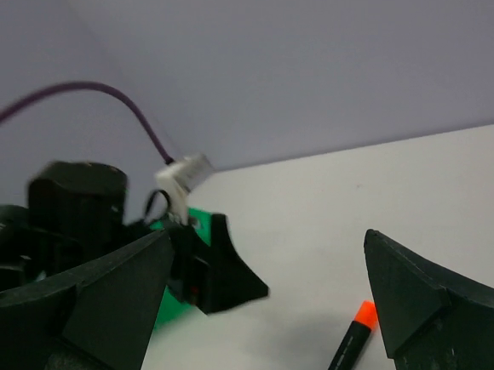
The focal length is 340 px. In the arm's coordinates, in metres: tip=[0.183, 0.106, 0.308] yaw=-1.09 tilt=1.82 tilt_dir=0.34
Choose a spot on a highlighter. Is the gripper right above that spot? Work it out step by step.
Highlighter: pixel (362, 326)
Spot straight below the gripper: below the image
Error right in the image ≈ -0.028 m
Error up in the image ≈ 0.140 m
Image right, in the arm's axes = (cos(yaw), sin(yaw)) = (cos(-1.09), sin(-1.09)) = (0.462, -0.887)
Image up, in the arm's axes = (-sin(yaw), cos(yaw)) = (0.887, 0.462)
Move = error right × image right + error up × image up = -0.028 × (0.462, -0.887) + 0.140 × (0.887, 0.462) = (0.111, 0.090) m
New position = tip + move = (0.183, 0.106) + (0.111, 0.090) = (0.294, 0.196) m
Distance to move = √(0.111² + 0.090²) = 0.143 m
Lined up (within 0.02 m)? 0.143 ≥ 0.02, so no
